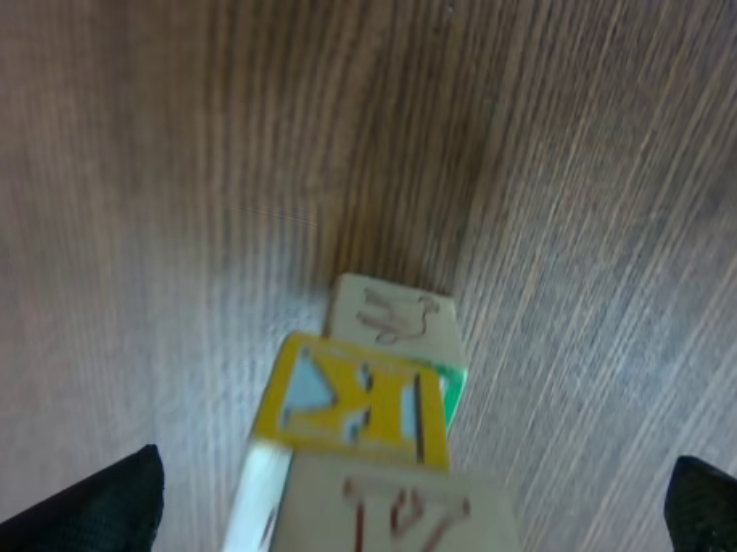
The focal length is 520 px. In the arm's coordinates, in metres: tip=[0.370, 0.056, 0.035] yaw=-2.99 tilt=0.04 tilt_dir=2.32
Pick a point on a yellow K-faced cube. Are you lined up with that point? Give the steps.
Yellow K-faced cube: at (349, 399)
Spot straight below the gripper: (411, 345)
Offset right in the picture ≈ -0.010 m
Offset up in the picture ≈ 0.020 m (as if seen from straight overhead; perspective puts the point's pixel below the landing spot)
Picture right, in the arm's axes = (cos(yaw), sin(yaw)) = (cos(-2.99), sin(-2.99)) = (-0.989, -0.151)
Picture up, in the arm's axes = (-sin(yaw), cos(yaw)) = (0.151, -0.989)
Move = offset right × picture right + offset up × picture up = -0.010 × (-0.989, -0.151) + 0.020 × (0.151, -0.989) = (0.013, -0.018) m
Target = tip + move = (0.370, 0.056) + (0.013, -0.018) = (0.383, 0.038) m
Length of the move = √(0.013² + (-0.018)²) = 0.022 m
Lined up (within 0.02 m)? 0.022 ≥ 0.02, so no
